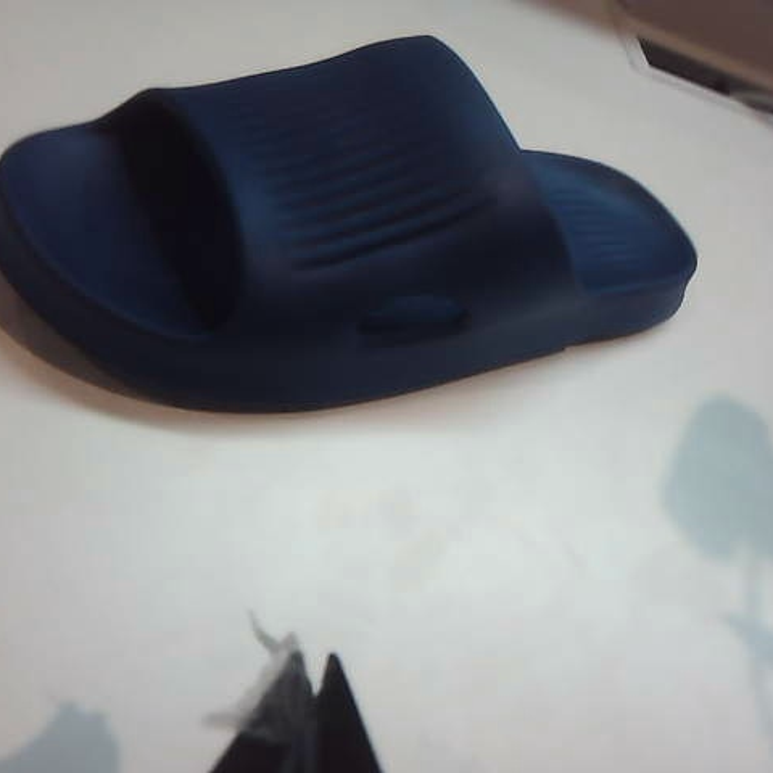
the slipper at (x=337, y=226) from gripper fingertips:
13.5 centimeters
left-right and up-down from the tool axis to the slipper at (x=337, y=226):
left 0.5 centimeters, up 2.1 centimeters
